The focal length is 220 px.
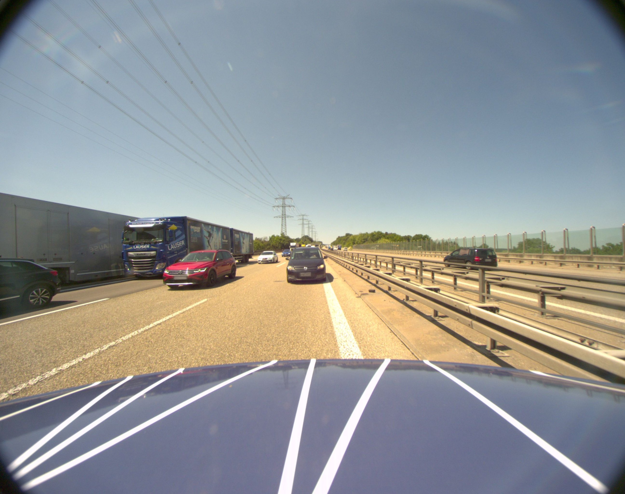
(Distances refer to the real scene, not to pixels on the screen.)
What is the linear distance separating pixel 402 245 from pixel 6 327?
211ft

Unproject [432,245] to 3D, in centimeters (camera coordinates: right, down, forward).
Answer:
(2430, -73, 4495)

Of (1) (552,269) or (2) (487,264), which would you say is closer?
(2) (487,264)

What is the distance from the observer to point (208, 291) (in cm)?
908

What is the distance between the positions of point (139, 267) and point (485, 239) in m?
38.9

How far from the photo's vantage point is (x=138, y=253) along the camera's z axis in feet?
40.3

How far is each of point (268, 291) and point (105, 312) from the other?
4.83 m

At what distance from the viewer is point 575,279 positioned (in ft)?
39.1

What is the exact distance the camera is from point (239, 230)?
2463 cm

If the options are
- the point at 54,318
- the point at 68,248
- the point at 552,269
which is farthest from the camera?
the point at 552,269

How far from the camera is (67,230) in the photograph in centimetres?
1080

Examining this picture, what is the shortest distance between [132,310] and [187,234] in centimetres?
946

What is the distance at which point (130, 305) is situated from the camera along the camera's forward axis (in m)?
7.07

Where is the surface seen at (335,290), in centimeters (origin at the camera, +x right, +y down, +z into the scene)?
(82, 158, 850)

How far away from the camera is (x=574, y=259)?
65.7 feet

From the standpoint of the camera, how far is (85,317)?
5.84m

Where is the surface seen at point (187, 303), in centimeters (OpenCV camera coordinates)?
(-414, 175, 718)

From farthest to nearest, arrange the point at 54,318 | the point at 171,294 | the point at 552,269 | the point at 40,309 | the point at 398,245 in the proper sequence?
the point at 398,245
the point at 552,269
the point at 171,294
the point at 40,309
the point at 54,318

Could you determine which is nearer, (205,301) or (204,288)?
(205,301)

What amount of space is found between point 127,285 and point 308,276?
984 cm

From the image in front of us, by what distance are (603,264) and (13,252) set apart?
1407 inches

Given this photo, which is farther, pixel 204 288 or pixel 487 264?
pixel 487 264

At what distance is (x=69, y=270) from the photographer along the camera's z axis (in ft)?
36.0
